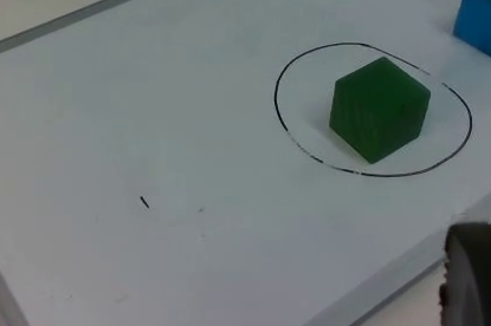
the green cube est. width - 7.1 centimetres
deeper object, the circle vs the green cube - the circle
